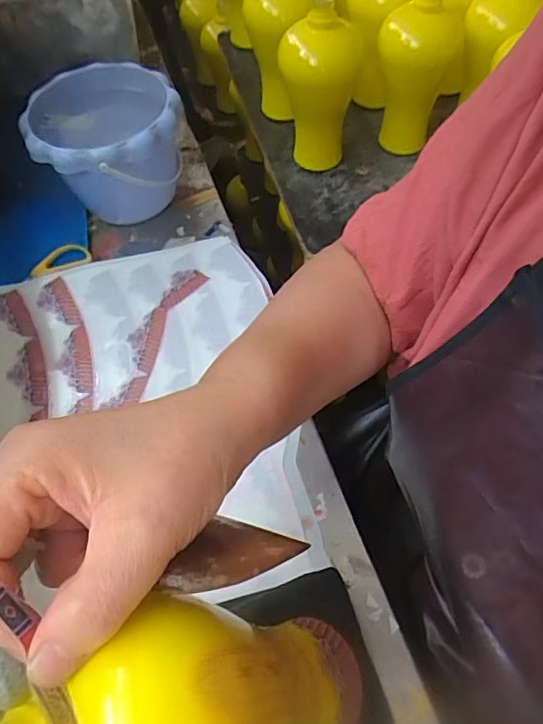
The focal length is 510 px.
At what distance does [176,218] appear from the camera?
603 millimetres

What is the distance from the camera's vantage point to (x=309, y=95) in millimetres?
634

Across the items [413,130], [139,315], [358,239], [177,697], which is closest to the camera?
[177,697]

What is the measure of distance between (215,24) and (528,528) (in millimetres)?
1283

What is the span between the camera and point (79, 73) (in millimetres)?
576

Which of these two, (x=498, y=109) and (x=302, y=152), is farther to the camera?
(x=302, y=152)

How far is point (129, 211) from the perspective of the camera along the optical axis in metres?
0.607

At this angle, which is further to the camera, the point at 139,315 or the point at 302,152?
the point at 302,152

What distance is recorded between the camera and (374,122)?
0.817 metres

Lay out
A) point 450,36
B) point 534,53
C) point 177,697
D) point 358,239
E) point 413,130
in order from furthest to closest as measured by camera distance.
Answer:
point 413,130, point 450,36, point 358,239, point 534,53, point 177,697

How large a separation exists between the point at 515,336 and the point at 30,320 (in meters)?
0.468

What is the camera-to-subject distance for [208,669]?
17.1cm

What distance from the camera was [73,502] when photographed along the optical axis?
18.0 cm

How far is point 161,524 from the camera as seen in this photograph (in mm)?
175

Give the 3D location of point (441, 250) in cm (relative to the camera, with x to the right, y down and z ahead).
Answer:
(9.2, -6.0, 27.6)

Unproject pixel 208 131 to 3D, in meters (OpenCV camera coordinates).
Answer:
(-0.153, -0.557, 1.268)

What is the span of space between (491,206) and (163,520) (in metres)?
0.202

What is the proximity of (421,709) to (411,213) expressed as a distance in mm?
326

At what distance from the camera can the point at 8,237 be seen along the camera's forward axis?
61.2 cm

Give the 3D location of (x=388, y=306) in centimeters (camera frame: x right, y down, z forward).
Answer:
(7.6, -3.5, 33.0)

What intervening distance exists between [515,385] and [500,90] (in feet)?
0.427

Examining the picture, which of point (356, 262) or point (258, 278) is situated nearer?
point (356, 262)

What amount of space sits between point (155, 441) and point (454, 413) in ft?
0.504
